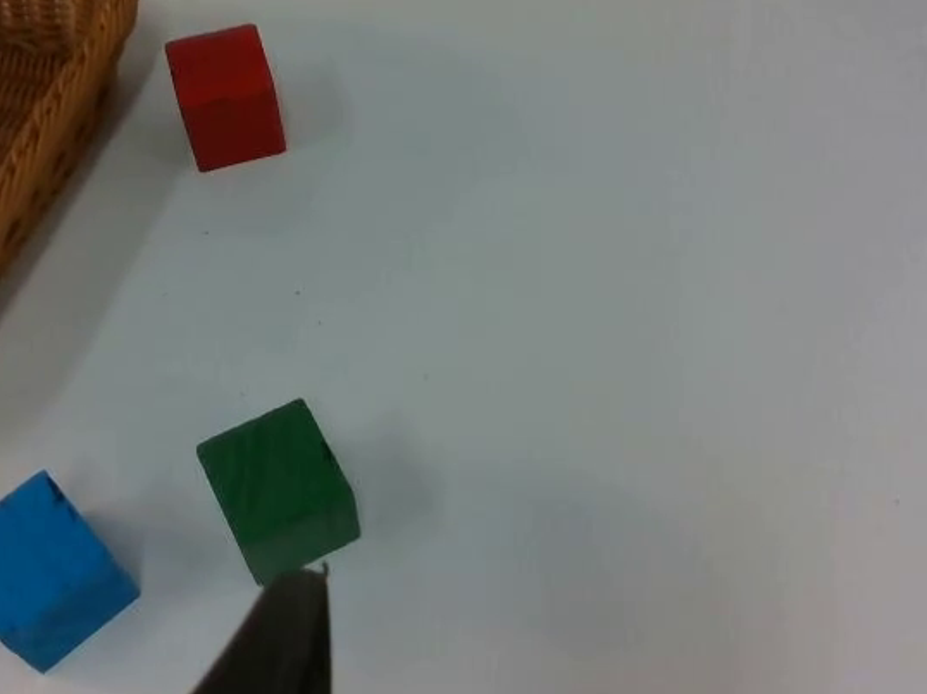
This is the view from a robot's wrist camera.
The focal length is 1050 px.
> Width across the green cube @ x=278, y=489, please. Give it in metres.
0.049 m
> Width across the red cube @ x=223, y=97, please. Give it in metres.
0.048 m
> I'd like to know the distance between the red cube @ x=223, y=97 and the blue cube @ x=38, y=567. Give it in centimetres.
24.6 cm
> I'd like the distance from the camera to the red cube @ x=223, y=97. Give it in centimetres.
52.1 cm
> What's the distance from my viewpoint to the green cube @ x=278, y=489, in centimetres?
41.0 cm
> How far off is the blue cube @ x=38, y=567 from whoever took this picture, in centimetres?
40.2 cm
